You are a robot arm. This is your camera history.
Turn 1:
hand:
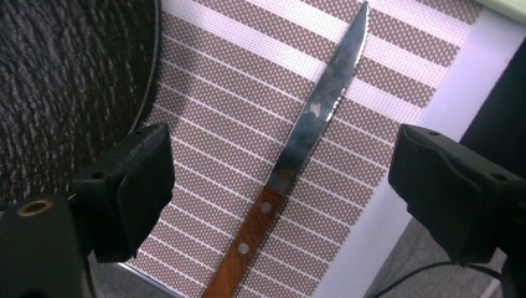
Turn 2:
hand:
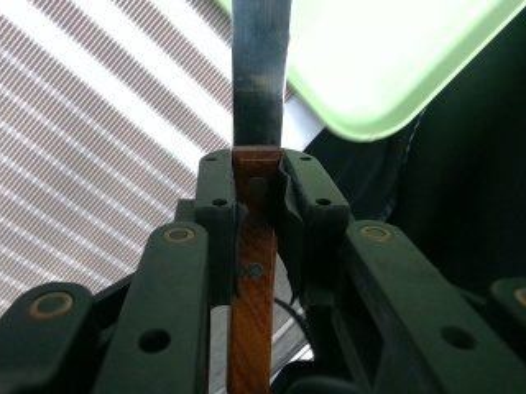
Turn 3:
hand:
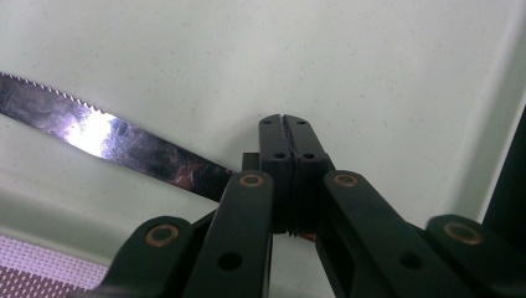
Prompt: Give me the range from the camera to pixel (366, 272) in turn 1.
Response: 0.158 m

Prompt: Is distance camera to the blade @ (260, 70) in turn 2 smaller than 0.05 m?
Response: nope

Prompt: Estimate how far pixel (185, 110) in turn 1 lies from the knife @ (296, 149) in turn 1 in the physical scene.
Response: 0.068 m

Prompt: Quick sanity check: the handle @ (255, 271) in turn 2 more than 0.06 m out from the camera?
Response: yep

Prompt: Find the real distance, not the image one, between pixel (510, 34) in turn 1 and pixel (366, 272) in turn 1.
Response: 0.145 m

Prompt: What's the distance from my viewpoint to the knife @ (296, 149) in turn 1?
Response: 0.149 m

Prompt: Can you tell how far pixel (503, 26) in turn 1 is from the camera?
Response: 0.131 m

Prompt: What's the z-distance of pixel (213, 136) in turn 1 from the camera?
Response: 0.156 m

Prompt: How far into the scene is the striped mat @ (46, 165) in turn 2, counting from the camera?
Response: 0.157 m

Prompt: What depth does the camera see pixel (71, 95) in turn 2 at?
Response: 0.152 m

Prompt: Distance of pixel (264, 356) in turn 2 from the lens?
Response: 0.114 m

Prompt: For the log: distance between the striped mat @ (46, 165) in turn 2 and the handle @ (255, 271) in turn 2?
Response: 0.117 m

